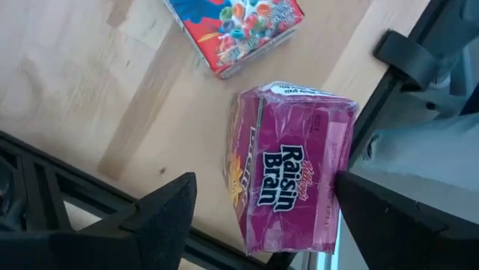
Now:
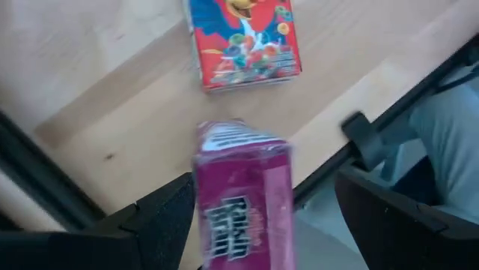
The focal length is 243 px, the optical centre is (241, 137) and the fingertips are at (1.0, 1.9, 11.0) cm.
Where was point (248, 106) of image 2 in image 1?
[266, 76]
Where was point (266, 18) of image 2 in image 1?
out of view
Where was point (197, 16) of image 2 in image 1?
[181, 10]
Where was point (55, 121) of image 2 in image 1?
[109, 157]
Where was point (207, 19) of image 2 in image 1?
[192, 8]
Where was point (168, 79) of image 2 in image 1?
[182, 81]
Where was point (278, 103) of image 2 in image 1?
[294, 61]
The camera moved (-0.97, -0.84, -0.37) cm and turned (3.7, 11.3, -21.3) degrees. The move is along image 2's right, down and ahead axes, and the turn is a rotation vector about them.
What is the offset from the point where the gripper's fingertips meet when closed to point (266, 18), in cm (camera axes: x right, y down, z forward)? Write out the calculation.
In image 1: out of view, so can't triangulate
Estimated depth ≈ 17.4 cm
Right of the camera = (x - centre x) · depth / focal length = (266 - 241) · 17.4 / 243 = 1.8 cm
Down from the camera = (y - centre y) · depth / focal length = (18 - 137) · 17.4 / 243 = -8.5 cm
From the fingertips = (right, down, depth) - fingertips = (1.8, -8.5, 17.4) - (1.0, 1.9, 11.0) = (0.8, -10.4, 6.4) cm
Between the fingers? no
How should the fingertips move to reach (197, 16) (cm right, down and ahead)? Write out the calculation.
In image 1: (181, 10)
Lens distortion: small
Without the rotation = (181, 10) rotated by (-3.7, -11.3, 21.3) degrees = (181, 1)
Disparity in x = 181 - 197 = -16 px
Pixels from centre = 181 - 241 = -60 px
Depth = (focal length · move right - pixels from centre · move ahead) / disparity = (243 · (-0.97) - (-60) · (-0.37)) / (-16) = (-235.71 - 22.2) / (-16) = -257.91 / (-16) = 16.1 cm
Right of the camera = (x - centre x) · depth / focal length = (197 - 241) · 16.1 / 243 = -2.9 cm
Down from the camera = (y - centre y) · depth / focal length = (16 - 137) · 16.1 / 243 = -8.0 cm
From the fingertips = (right, down, depth) - fingertips = (-2.9, -8.0, 16.1) - (1.0, 1.9, 11.0) = (-3.9, -9.9, 5.1) cm
Between the fingers? no
